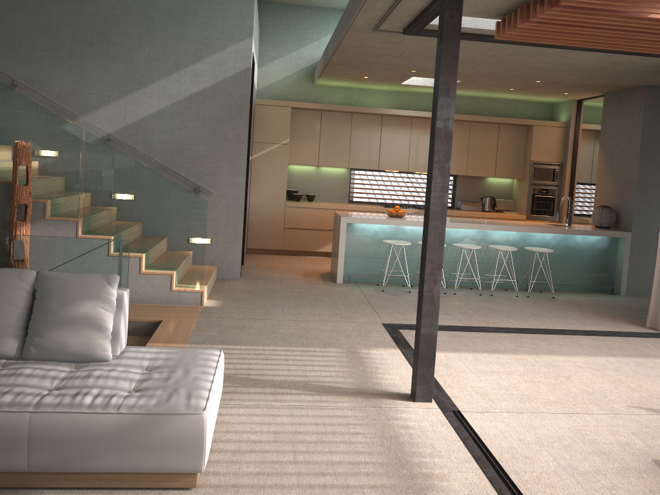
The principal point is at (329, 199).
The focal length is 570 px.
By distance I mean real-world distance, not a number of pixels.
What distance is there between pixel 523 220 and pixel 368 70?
13.2 feet

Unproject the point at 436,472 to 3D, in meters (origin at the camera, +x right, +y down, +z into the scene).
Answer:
(0.57, 1.44, 3.02)

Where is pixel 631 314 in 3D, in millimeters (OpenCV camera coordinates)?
(3677, 1394, 6936)

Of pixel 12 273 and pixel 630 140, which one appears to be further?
pixel 630 140

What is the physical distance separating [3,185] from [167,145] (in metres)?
2.02

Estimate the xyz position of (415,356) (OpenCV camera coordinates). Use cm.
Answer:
(59, 109, 396)

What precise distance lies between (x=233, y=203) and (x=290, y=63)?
3581 mm

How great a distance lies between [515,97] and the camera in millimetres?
9911

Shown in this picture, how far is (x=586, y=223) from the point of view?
33.2ft

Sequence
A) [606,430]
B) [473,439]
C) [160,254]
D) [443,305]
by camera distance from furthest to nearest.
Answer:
[443,305], [160,254], [606,430], [473,439]

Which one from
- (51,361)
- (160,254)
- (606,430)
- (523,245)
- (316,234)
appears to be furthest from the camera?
(316,234)

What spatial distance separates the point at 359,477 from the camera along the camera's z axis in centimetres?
292

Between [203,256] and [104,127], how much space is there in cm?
237

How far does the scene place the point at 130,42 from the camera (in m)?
7.12

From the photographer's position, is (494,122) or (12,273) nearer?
(12,273)

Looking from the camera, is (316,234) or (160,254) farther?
(316,234)

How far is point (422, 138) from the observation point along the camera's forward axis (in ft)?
32.5

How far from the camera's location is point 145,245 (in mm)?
6011

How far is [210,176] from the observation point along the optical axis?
24.1 ft

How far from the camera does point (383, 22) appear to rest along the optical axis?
5391mm

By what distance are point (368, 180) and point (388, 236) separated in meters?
2.73

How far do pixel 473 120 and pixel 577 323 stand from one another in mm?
4398

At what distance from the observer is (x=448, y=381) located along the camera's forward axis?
4.38 metres
